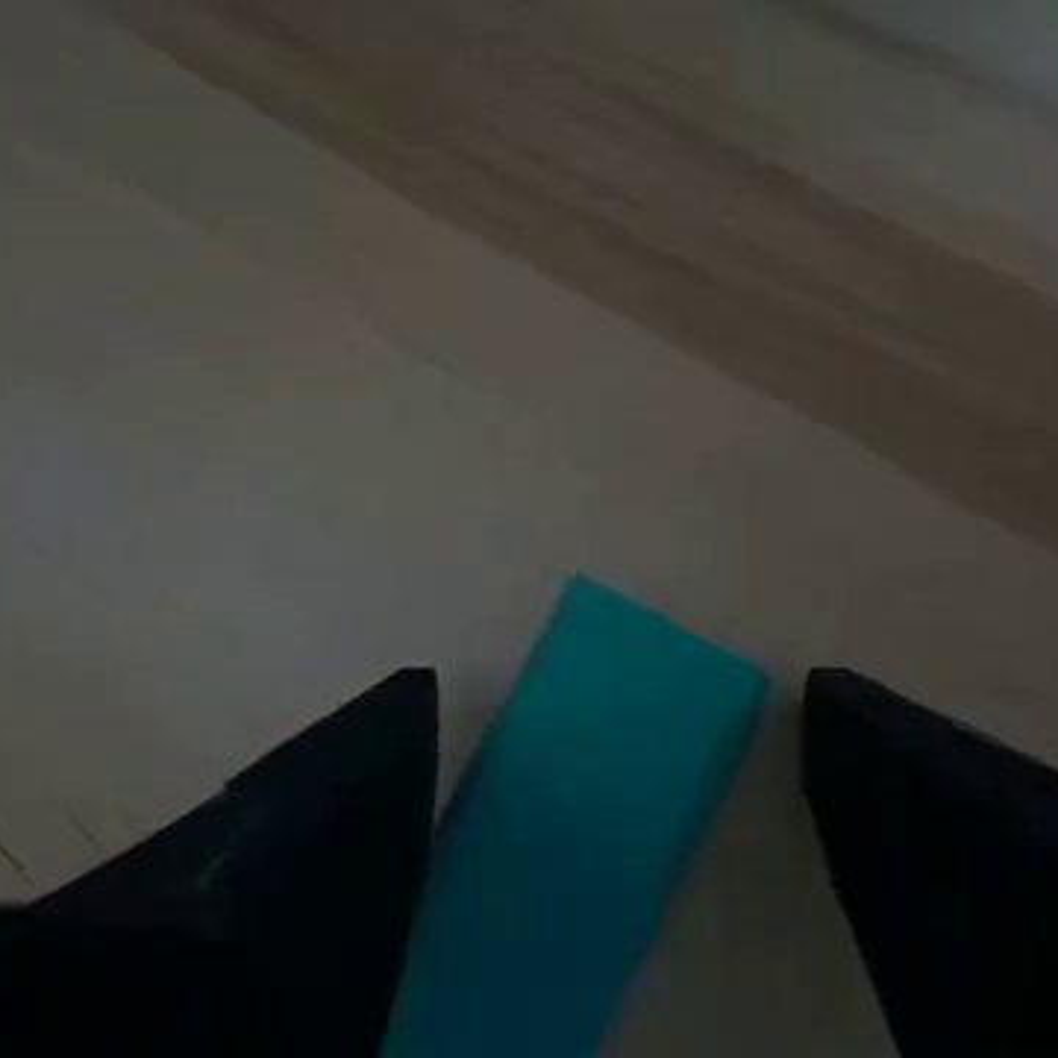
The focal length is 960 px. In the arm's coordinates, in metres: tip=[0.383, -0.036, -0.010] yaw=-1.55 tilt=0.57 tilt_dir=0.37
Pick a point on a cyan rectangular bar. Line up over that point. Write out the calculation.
Cyan rectangular bar: pixel (574, 780)
Spot straight below the gripper: (629, 697)
Offset right in the picture ≈ -0.005 m
Offset up in the picture ≈ -0.009 m
Picture right, in the arm's axes = (cos(yaw), sin(yaw)) = (cos(-1.55), sin(-1.55)) = (0.021, -1.000)
Picture up, in the arm's axes = (-sin(yaw), cos(yaw)) = (1.000, 0.021)
Move = offset right × picture right + offset up × picture up = -0.005 × (0.021, -1.000) + (-0.009) × (1.000, 0.021) = (-0.009, 0.005) m
Target = tip + move = (0.383, -0.036) + (-0.009, 0.005) = (0.374, -0.031) m
Length of the move = √((-0.009)² + 0.005²) = 0.010 m
Lined up before the move (within 0.02 m)? 0.010 < 0.02, so yes
